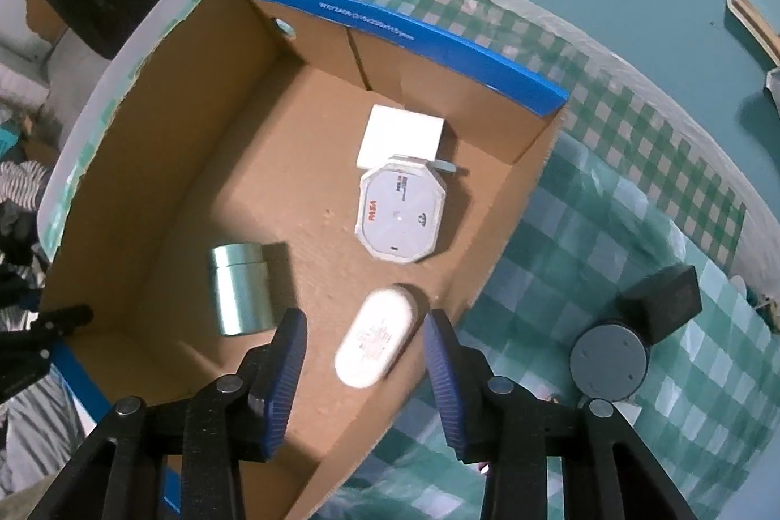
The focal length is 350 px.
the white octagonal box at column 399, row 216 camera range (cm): 21.1
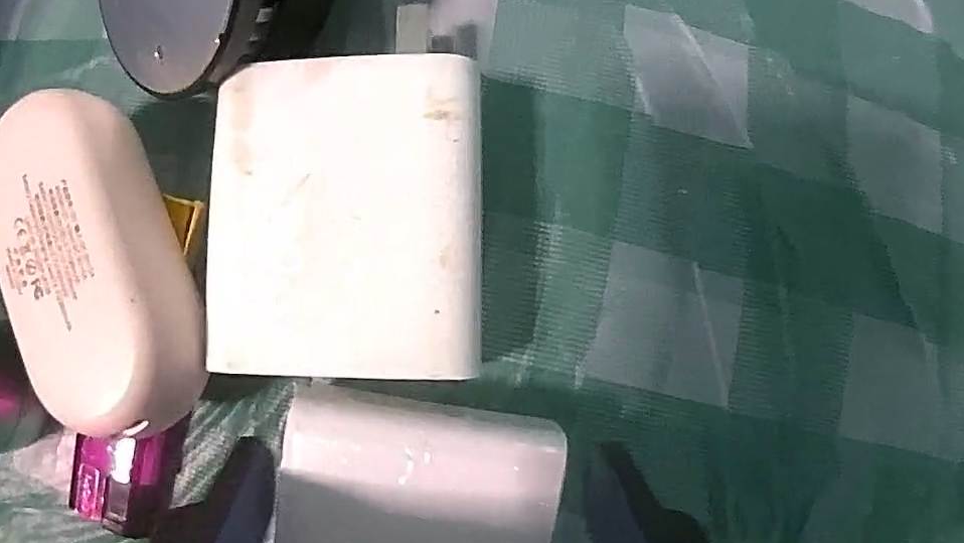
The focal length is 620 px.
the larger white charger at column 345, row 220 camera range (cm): 10.4
